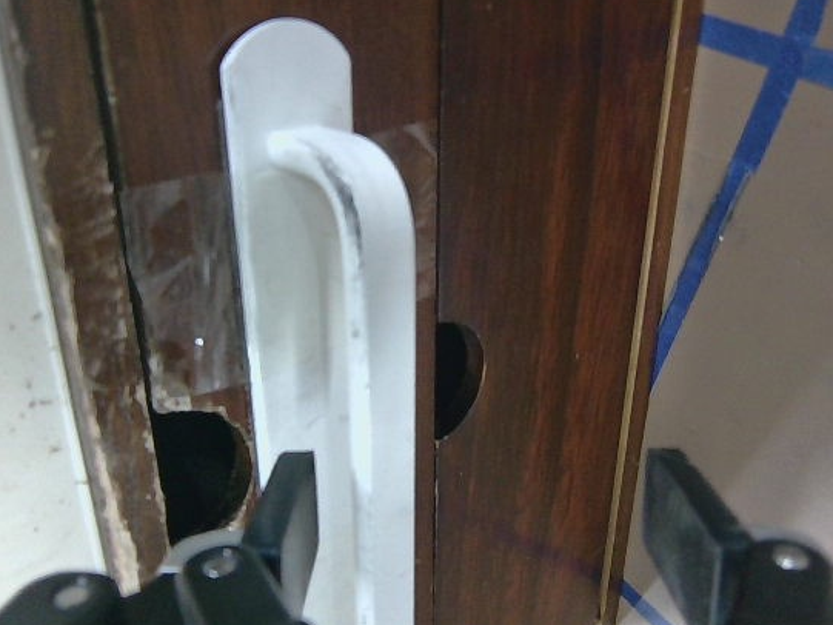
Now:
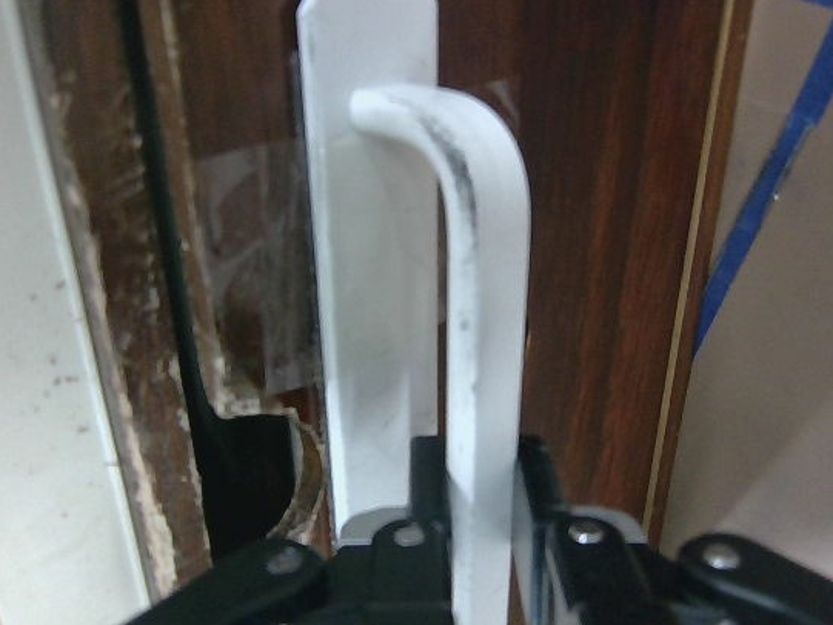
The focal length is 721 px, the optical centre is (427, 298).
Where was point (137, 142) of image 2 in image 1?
[109, 189]
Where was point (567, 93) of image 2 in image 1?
[515, 143]
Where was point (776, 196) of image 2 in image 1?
[721, 237]
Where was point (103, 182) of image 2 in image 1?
[77, 224]
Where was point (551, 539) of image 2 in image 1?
on the gripper
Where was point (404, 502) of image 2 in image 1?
moved
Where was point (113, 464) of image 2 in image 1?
[82, 482]
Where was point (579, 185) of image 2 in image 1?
[530, 227]
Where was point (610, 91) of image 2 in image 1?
[557, 141]
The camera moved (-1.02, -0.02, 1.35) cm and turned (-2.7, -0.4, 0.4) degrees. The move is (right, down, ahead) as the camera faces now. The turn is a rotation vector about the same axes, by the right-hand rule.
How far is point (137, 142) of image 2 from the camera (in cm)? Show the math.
In image 1: (109, 189)
Lens distortion: small
Without the rotation = (109, 189) rotated by (2.7, 0.4, -0.4) degrees = (112, 157)
Disparity in x = 112 − 137 = -25 px
Pixels from centre = 112 − 427 = -315 px
Depth = (focal length × move right − pixels from centre × move ahead) / disparity = (721 × (-1.02) − (-315) × 1.35) / (-25) = (-735.42 − (-425.25)) / (-25) = -310.17 / (-25) = 12.4 cm
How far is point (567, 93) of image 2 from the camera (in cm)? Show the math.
In image 1: (515, 143)
Lens distortion: small
Without the rotation = (515, 143) rotated by (2.7, 0.4, -0.4) degrees = (520, 106)
Disparity in x = 520 − 567 = -47 px
Pixels from centre = 520 − 427 = 93 px
Depth = (focal length × move right − pixels from centre × move ahead) / disparity = (721 × (-1.02) − 93 × 1.35) / (-47) = (-735.42 − 125.55) / (-47) = -860.97 / (-47) = 18.3 cm
